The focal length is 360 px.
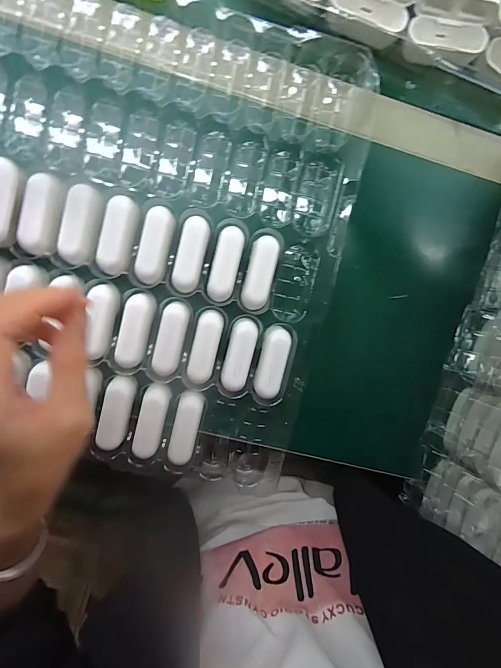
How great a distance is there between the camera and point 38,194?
0.28 meters

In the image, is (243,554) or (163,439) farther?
(163,439)

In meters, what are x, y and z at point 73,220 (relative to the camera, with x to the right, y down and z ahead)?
(-0.142, -0.091, 0.287)

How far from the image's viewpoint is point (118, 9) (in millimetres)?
298

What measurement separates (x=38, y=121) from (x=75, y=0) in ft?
0.34

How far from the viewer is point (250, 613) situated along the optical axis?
24.2 centimetres

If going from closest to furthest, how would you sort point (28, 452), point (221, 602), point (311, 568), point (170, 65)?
point (28, 452) < point (221, 602) < point (311, 568) < point (170, 65)

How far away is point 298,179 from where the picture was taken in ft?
1.05

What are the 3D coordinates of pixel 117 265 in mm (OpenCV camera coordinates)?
(-110, -56, 296)

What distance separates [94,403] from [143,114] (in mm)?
251

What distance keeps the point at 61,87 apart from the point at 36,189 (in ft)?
0.30

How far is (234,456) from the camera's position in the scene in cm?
34.2

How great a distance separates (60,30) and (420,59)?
0.30 meters

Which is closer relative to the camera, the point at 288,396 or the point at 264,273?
the point at 264,273

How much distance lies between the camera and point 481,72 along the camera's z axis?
313mm

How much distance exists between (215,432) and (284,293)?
146mm

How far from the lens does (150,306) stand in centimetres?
30.2

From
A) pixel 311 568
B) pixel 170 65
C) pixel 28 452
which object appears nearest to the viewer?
pixel 28 452

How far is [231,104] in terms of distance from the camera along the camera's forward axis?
31.0cm

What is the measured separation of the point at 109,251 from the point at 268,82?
200mm

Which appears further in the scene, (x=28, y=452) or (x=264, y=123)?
(x=264, y=123)

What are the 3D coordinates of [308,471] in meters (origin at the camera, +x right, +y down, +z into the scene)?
(0.074, 0.175, 0.458)

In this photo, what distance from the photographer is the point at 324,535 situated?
30.4cm
